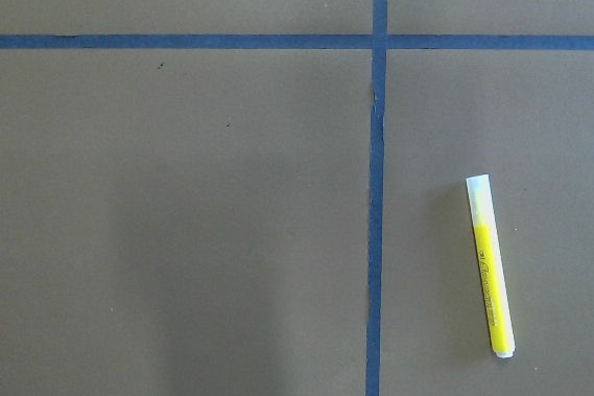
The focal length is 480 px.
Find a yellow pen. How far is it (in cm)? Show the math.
Location: (488, 252)
Edges: (476, 177), (504, 357)
Size in pixels = sqrt((504 - 476)^2 + (357 - 177)^2) = 182 px
True size ≈ 13.3 cm
Distance = focal length * true size / size in pixels = 480 * 13.3 / 182 = 35.1 cm
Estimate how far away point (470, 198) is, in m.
0.347
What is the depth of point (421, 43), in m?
0.347
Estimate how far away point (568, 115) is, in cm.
34.8
